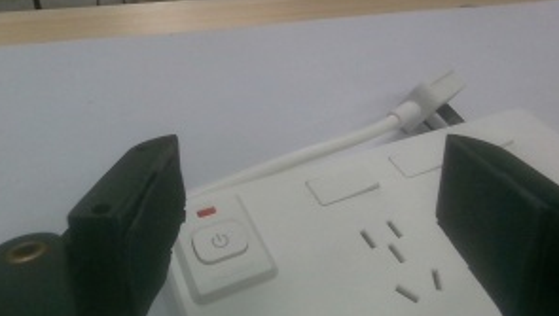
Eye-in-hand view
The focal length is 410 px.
Input: closer one? the spot at pixel (203, 167) / the power button @ (220, 243)
Output: the power button @ (220, 243)
Input: Please tell me the depth of the power strip @ (362, 258) as seen from the camera.
Output: 150 mm
Input: does the spot at pixel (194, 258) sit closer to the lens than the spot at pixel (262, 205) does
Write 1 for yes and 0 for no.
Output: 1
Input: Which is closest to the camera between the spot at pixel (539, 186) and the spot at pixel (198, 212)?
Output: the spot at pixel (539, 186)
Input: The spot at pixel (237, 188) and the spot at pixel (480, 65): which one is nearer to the camera?
Output: the spot at pixel (237, 188)
